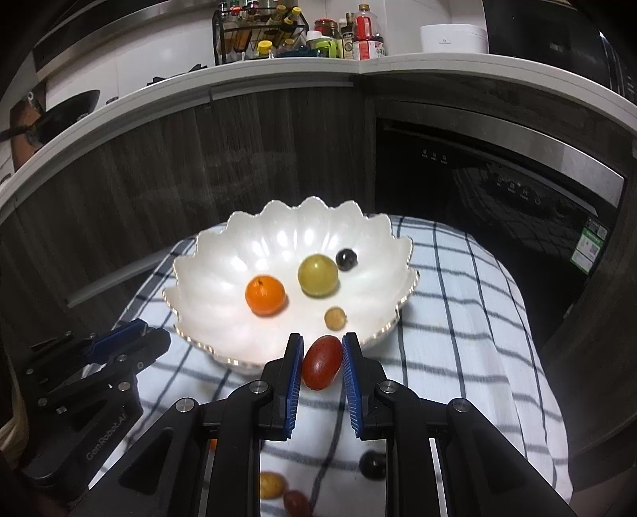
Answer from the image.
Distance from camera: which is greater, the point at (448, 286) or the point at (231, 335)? the point at (448, 286)
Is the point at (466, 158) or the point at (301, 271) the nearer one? the point at (301, 271)
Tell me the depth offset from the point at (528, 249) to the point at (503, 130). -5.2 cm
